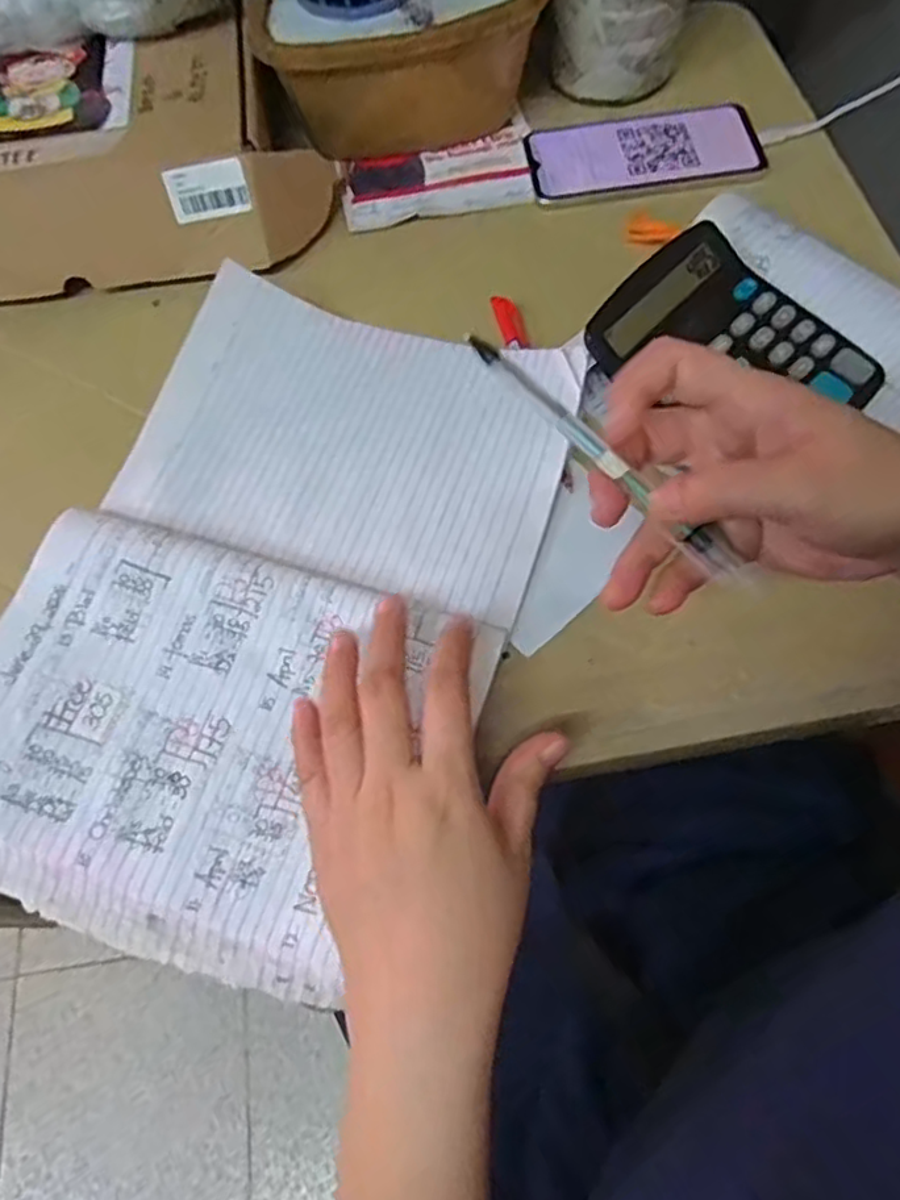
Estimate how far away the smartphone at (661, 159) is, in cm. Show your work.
Edge pixels: (529, 168), (757, 136)
Actual span parallel to the image plane ~ 16.2 cm
Span in the image = sqrt((757 - 529)**2 + (168 - 136)**2) = 230 px
Focal length ~ 760 px
Distance from the camera = focal length * actual span / span in the image = 760 * 16.2 / 230 = 53.5 cm
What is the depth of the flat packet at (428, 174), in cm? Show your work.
Edge pixels: (342, 197), (528, 163)
Actual span parallel to the image plane ~ 13.6 cm
Span in the image = sqrt((528 - 342)**2 + (197 - 163)**2) = 189 px
Distance from the camera = focal length * actual span / span in the image = 760 * 13.6 / 189 = 54.7 cm
